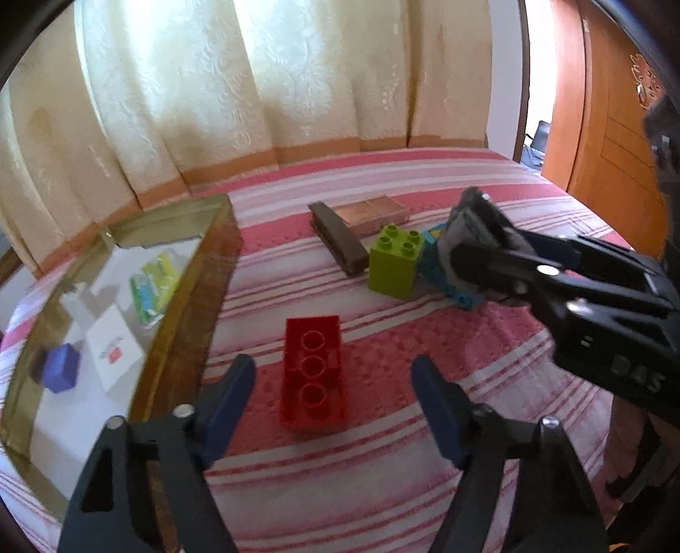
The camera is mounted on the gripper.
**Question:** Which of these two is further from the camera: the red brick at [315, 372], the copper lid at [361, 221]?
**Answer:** The copper lid is farther.

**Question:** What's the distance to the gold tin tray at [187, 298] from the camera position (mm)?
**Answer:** That's 139mm.

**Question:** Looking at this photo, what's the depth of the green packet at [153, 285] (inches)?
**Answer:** It's 6.4in away.

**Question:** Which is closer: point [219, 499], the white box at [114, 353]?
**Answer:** Point [219, 499].

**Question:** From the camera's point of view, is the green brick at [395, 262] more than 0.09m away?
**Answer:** Yep.

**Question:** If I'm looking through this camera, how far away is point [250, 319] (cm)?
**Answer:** It's roughly 17.8cm from the lens.

